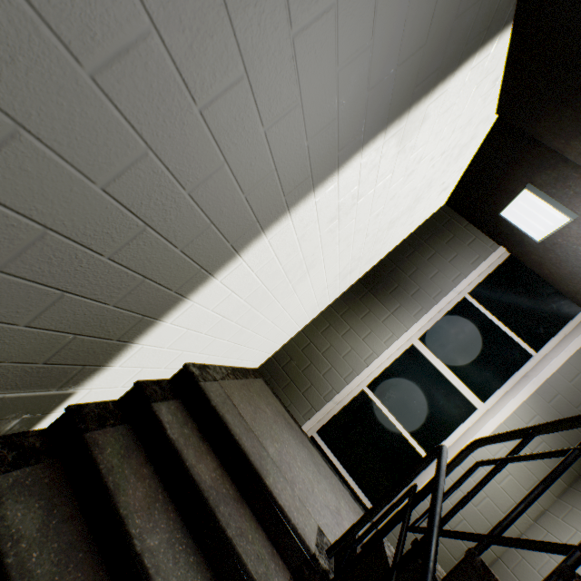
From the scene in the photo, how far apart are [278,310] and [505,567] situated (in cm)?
322

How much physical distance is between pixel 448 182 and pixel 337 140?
101 inches

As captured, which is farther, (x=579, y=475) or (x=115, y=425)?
(x=579, y=475)

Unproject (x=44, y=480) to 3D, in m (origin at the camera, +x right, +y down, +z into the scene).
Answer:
(-1.07, 0.83, 1.27)

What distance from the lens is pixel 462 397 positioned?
11.3 feet

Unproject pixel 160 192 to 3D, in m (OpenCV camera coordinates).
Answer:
(-0.40, -0.30, 0.89)

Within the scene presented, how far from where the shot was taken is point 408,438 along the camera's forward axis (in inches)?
134

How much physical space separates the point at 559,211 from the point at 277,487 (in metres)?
3.37

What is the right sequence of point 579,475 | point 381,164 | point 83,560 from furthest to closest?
point 579,475, point 381,164, point 83,560

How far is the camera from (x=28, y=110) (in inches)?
22.2

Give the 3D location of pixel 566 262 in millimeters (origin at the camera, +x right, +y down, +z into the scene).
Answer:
(2940, -295, 3090)

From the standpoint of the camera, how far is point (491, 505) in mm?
2982

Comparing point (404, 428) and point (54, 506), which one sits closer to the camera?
point (54, 506)

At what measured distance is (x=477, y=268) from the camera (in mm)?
3637

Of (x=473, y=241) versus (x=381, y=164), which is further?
(x=473, y=241)

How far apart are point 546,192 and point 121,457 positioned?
3.94 metres

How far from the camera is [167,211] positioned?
0.96 metres

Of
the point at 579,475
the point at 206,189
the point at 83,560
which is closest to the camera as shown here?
the point at 206,189

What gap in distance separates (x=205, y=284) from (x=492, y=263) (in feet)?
12.7

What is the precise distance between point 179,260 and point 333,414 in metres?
3.10

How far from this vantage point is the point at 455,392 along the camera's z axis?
348 cm

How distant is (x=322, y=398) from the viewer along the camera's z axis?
3523 millimetres

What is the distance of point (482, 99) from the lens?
6.86 ft
